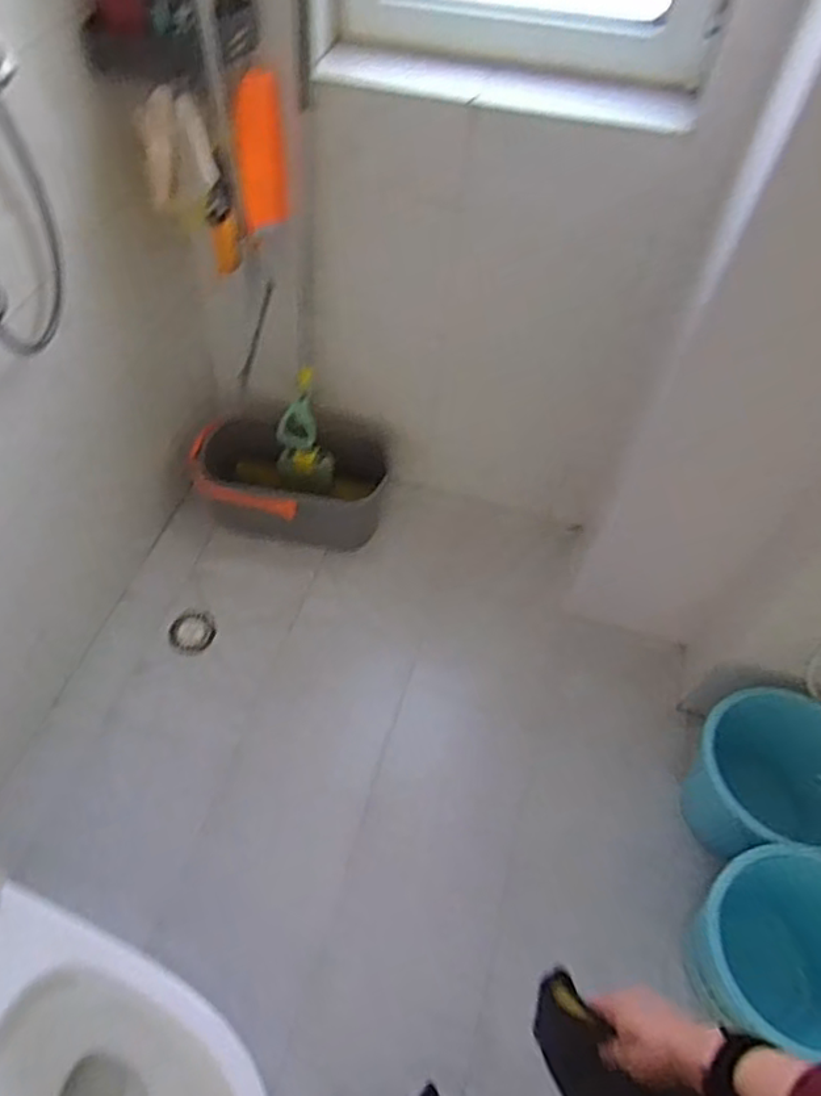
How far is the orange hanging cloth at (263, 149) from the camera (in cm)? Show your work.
Edges: (252, 67), (269, 229)
Physical size: about 29.1 cm
Size in the image = sqrt((269 - 252)^2 + (229 - 67)^2) = 163 px
Focal length: about 740 px
Distance from the camera = focal length * physical size / size in the image = 740 * 29.1 / 163 = 132.1 cm
